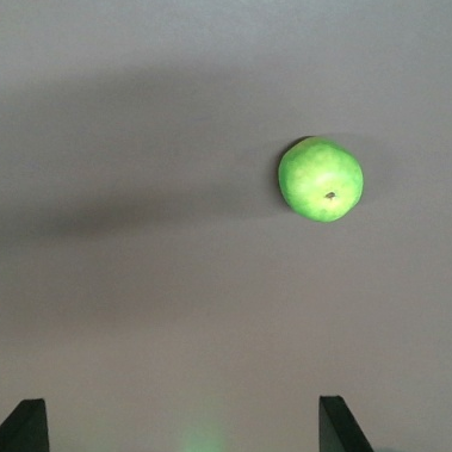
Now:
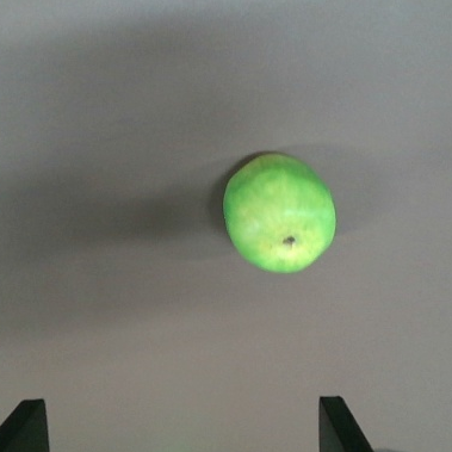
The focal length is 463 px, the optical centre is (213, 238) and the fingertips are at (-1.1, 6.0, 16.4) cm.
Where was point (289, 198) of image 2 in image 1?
[333, 163]
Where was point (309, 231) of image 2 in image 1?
[345, 189]
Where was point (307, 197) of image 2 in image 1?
[345, 164]
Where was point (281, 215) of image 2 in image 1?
[327, 175]
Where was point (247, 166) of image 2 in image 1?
[299, 144]
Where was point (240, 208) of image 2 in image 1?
[297, 170]
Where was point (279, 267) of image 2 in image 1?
[321, 216]
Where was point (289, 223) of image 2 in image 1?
[332, 181]
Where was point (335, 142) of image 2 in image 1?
[362, 132]
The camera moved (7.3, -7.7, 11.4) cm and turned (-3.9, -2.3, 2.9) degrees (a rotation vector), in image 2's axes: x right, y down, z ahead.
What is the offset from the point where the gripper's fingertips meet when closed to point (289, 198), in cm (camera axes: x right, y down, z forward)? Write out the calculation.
In image 1: (333, 163)
Lens distortion: small
With the camera's turn undone = (333, 163) rotated by (3.9, 2.3, -2.9) degrees = (350, 123)
Shift in y = 123 − 198 = -75 px
Pixels from centre = 123 − 238 = -115 px
Depth = (focal length × move down − pixels from centre × move ahead) / shift = (463 × (-7.7) − (-115) × 11.4) / (-75) = (-3565.1 − (-1311)) / (-75) = -2254.1 / (-75) = 30.1 cm
Right of the camera = (x − centre x) × depth / focal length = (289 − 213) × 30.1 / 463 = 4.9 cm
Down from the camera = (y − centre y) × depth / focal length = (198 − 238) × 30.1 / 463 = -2.6 cm
Offset = (right, down, depth) − fingertips = (4.9, -2.6, 30.1) − (-1.1, 6.0, 16.4) = (6.0, -8.6, 13.7) cm
Between the fingers? no
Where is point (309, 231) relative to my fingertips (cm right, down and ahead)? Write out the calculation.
In image 1: (345, 189)
Lens distortion: small
With the camera's turn undone = (345, 189) rotated by (3.9, 2.3, -2.9) degrees = (363, 149)
Shift in y = 149 − 231 = -82 px
Pixels from centre = 149 − 238 = -89 px
Depth = (focal length × move down − pixels from centre × move ahead) / shift = (463 × (-7.7) − (-89) × 11.4) / (-82) = (-3565.1 − (-1014.6)) / (-82) = -2550.5 / (-82) = 31.1 cm
Right of the camera = (x − centre x) × depth / focal length = (309 − 213) × 31.1 / 463 = 6.4 cm
Down from the camera = (y − centre y) × depth / focal length = (231 − 238) × 31.1 / 463 = -0.5 cm
Offset = (right, down, depth) − fingertips = (6.4, -0.5, 31.1) − (-1.1, 6.0, 16.4) = (7.5, -6.5, 14.7) cm
Between the fingers? no
